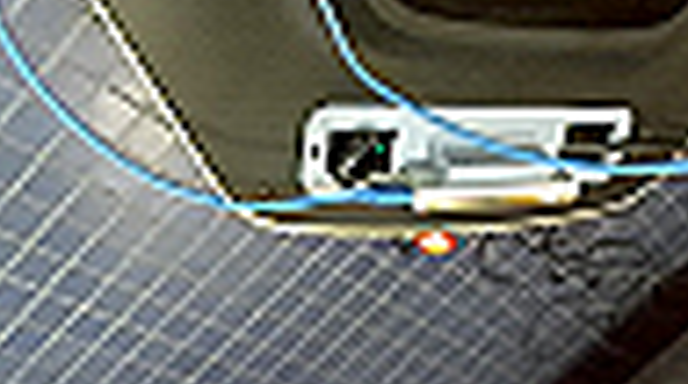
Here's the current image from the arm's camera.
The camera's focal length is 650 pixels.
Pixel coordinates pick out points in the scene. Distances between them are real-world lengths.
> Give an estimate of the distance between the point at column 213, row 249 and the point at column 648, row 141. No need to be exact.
0.51 meters
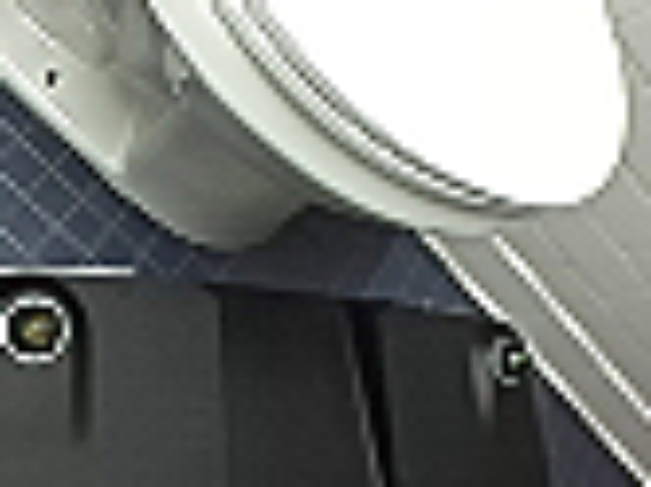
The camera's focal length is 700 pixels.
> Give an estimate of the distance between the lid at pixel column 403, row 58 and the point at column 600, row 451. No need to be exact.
1.08 meters
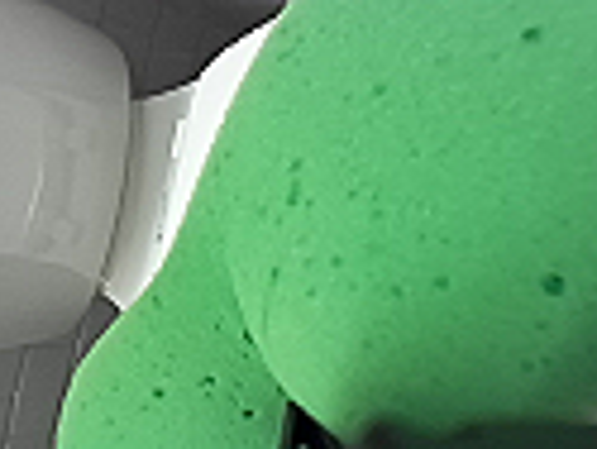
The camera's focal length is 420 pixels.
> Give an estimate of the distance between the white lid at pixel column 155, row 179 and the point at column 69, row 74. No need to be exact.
0.12 meters
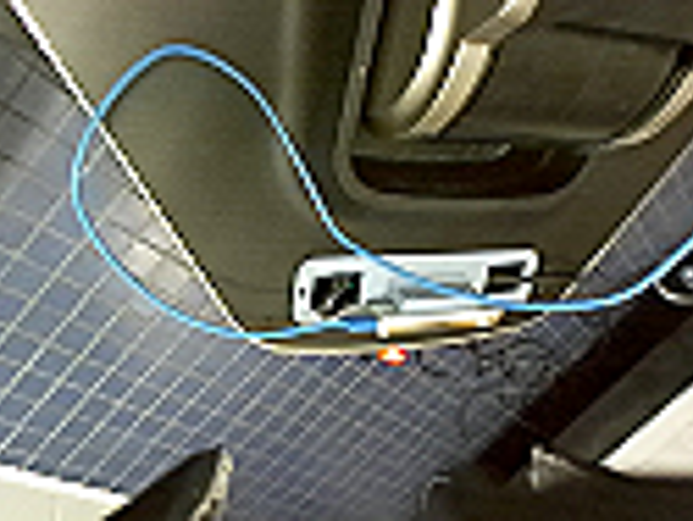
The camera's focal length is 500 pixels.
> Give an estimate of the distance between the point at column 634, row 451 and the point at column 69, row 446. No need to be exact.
0.99 meters
